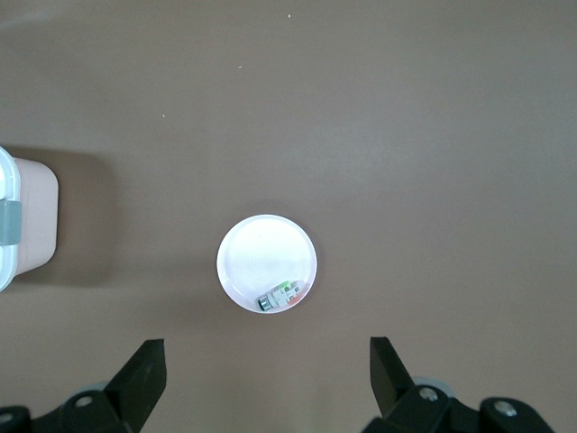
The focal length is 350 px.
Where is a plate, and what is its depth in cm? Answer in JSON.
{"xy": [265, 252], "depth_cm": 65.6}
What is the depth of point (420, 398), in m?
0.102
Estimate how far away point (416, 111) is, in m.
0.639
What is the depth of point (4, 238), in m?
0.502
